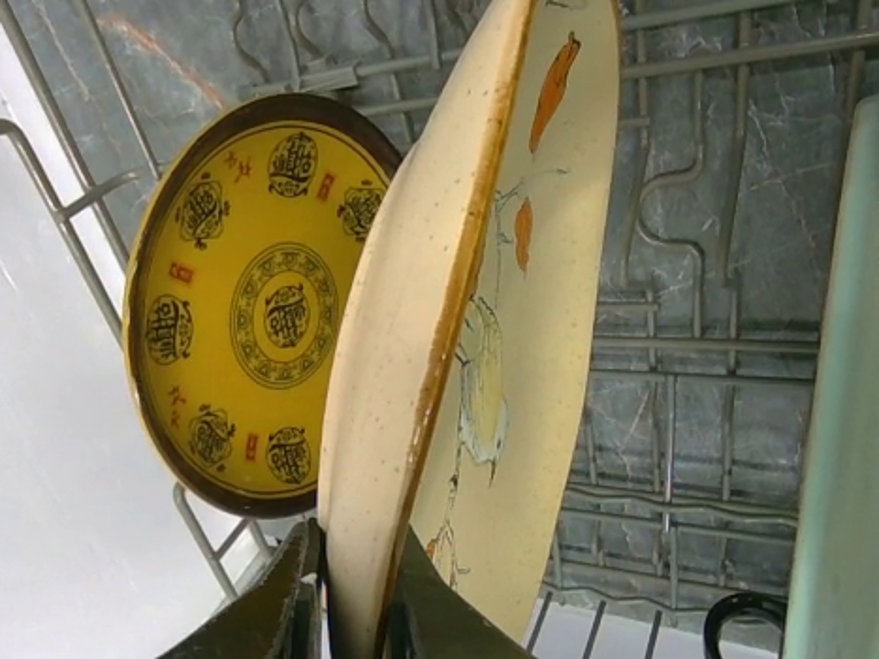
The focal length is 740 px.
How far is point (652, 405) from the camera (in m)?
0.312
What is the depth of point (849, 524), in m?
0.112
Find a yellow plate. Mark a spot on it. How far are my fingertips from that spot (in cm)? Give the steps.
Where the fingertips would meet: at (354, 532), depth ≈ 14.9 cm
Yellow plate: at (253, 230), depth ≈ 25.8 cm
Forward = object depth - fingertip depth = 25.8 - 14.9 = 10.9 cm
Right of the fingertips ≈ -3.7 cm
Down from the fingertips ≈ -9.2 cm
Distance = sqrt(forward^2 + right^2 + down^2) = sqrt(10.9^2 + (-3.7)^2 + (-9.2)^2) = 14.7 cm
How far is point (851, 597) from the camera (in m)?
0.112
